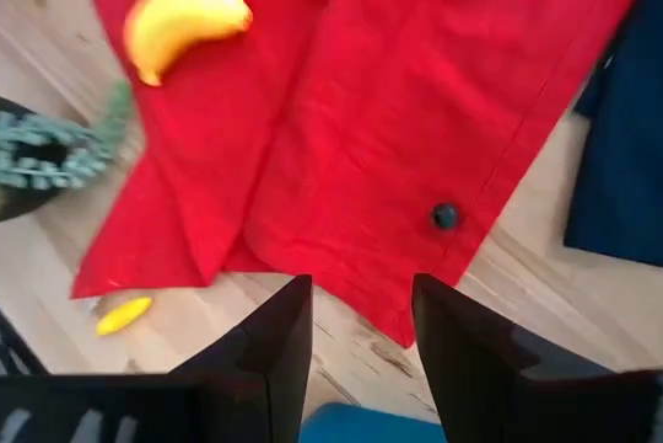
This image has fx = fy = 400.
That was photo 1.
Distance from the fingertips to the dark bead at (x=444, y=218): 4.8 inches.
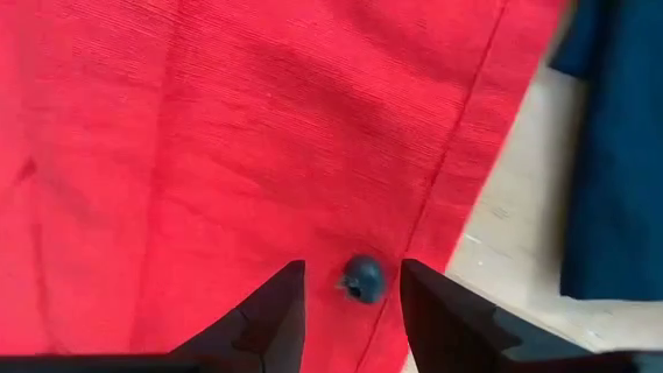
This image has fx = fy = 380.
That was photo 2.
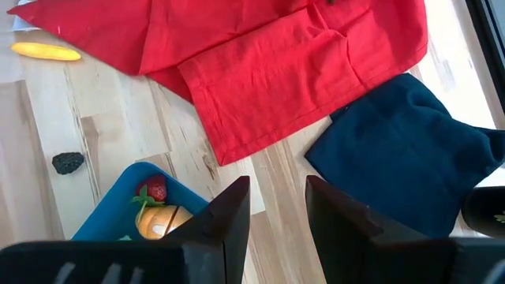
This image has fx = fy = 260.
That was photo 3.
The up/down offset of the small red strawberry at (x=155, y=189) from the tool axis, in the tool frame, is 3.3 inches down.
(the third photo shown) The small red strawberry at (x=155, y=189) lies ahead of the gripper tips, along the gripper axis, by 5.3 inches.
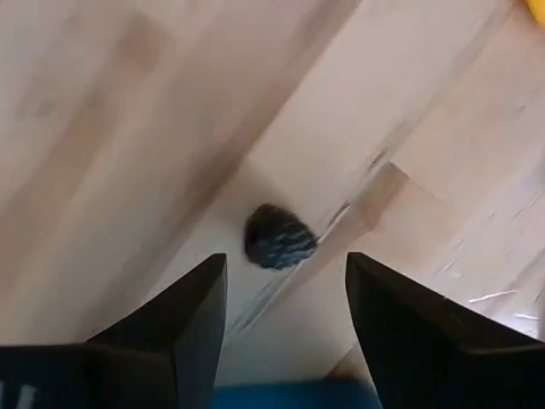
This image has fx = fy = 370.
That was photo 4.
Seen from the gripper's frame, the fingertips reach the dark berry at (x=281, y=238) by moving 0.1 inches left, 0.1 inches up and 0.7 inches forward.
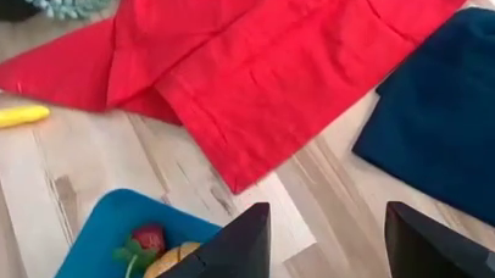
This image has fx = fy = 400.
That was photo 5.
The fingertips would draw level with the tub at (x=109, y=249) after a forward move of 6.1 inches.
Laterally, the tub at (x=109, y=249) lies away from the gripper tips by 5.9 inches left.
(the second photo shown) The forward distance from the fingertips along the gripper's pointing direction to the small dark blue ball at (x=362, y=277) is 0.4 inches.
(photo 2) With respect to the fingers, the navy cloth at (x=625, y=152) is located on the right.
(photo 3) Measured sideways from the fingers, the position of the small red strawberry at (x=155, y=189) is 4.6 inches left.
